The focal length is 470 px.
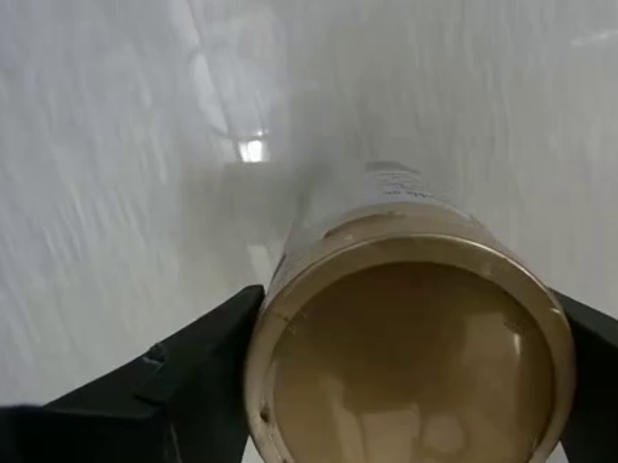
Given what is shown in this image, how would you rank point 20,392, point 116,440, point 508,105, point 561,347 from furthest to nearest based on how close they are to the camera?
point 20,392 → point 508,105 → point 561,347 → point 116,440

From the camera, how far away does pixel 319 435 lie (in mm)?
84

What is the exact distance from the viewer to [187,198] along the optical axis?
198 mm

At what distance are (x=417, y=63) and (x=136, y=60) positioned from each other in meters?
0.110

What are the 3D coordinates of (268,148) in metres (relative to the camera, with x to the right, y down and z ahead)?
(-0.016, -0.034, 0.192)

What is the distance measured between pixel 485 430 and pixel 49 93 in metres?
0.195

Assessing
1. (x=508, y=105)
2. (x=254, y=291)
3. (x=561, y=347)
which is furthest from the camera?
(x=508, y=105)

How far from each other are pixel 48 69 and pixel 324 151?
111mm

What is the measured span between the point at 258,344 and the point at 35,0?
0.177 meters

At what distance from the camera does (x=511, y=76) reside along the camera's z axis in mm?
181

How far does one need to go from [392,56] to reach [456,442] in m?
0.148

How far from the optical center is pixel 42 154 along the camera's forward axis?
198 mm

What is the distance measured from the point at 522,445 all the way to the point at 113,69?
7.42 inches

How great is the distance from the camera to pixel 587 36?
177mm

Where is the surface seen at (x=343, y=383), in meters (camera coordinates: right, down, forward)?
(0.006, 0.027, 0.082)

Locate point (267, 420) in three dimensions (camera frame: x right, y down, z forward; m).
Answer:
(-0.007, 0.033, 0.083)

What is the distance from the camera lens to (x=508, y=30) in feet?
0.585

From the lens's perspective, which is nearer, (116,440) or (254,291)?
(116,440)

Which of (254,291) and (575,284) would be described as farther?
(575,284)

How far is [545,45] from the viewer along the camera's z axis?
178 mm

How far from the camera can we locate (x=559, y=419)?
0.079 m

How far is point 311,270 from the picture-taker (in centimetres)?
7.6

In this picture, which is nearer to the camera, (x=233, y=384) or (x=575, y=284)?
(x=233, y=384)
